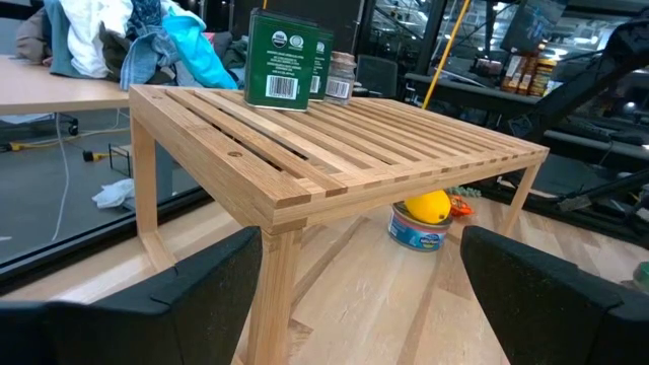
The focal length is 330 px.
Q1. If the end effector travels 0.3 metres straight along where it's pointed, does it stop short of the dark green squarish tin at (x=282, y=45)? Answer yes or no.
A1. no

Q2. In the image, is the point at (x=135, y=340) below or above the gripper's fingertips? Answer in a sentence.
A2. The point at (x=135, y=340) appears below the gripper's fingertips in the image.

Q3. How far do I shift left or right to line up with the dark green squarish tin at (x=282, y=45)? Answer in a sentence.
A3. The lateral move that lines the hand up with the dark green squarish tin at (x=282, y=45) is 2.0 inches left.

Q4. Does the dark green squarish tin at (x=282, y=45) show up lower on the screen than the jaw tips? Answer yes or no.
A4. No.

